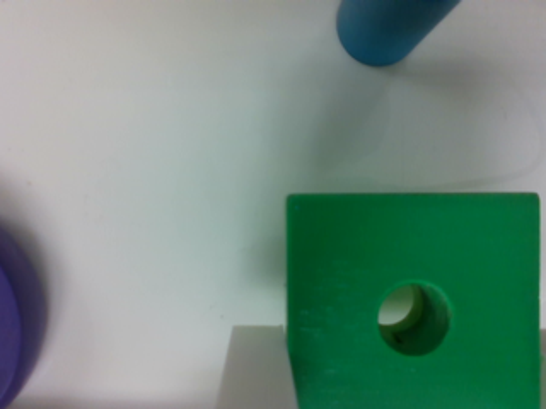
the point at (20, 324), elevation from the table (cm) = 2
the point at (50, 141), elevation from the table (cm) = 0
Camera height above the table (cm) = 18
